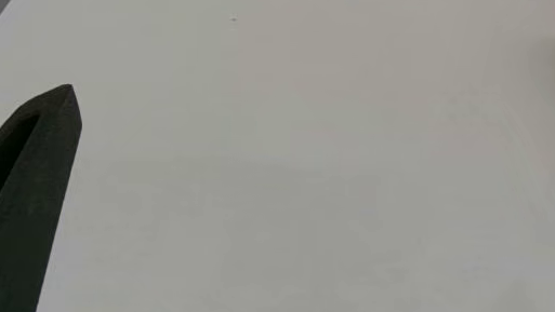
In this picture, how far from the camera is pixel (124, 294)? Reply in plain English.
=> It's 0.34 m away.
In this picture, how far from the camera is pixel (18, 66)? Reply in plain English.
=> It's 0.47 m away.
In this picture, how far from the camera is pixel (110, 191)? Reply in plain English.
=> It's 0.39 m away.
In this picture, how far from the camera is pixel (183, 156)? Reply in plain English.
=> It's 0.41 m away.
In this picture, how far from the camera is pixel (349, 288)? Reply in plain English.
=> It's 0.34 m away.
In this picture, how far from the camera is pixel (359, 192)? Reply in plain English.
=> It's 0.39 m away.
What's the range from the camera to pixel (434, 129)? Reply in plain English.
=> It's roughly 0.43 m from the lens.
What's the straight distance from pixel (349, 288) over to pixel (183, 156)? Reply in plain English.
=> ~0.13 m
